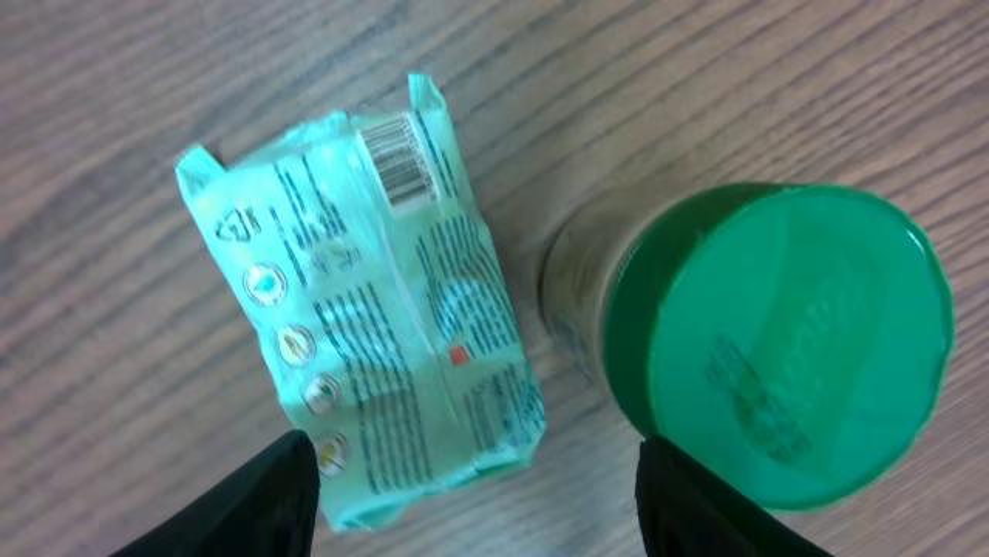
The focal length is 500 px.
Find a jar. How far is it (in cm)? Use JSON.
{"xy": [773, 341], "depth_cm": 9.5}
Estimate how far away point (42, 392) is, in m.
0.155
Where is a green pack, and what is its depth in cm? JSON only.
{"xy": [371, 310], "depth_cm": 13.9}
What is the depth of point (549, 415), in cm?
18.0
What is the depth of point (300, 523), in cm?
8.6
